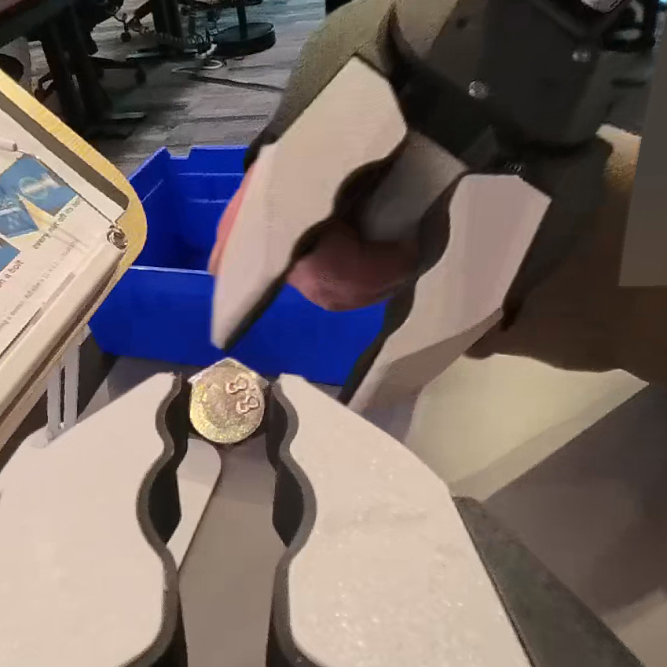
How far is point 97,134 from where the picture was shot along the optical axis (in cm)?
326.8

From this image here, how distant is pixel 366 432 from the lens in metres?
0.109

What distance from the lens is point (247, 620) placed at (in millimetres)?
341

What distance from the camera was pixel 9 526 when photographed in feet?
0.256

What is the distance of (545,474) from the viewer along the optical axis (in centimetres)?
42.3

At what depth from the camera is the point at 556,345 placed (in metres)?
0.369

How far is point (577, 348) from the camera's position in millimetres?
372

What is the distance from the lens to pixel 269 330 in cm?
47.6

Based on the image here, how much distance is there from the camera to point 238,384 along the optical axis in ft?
0.414
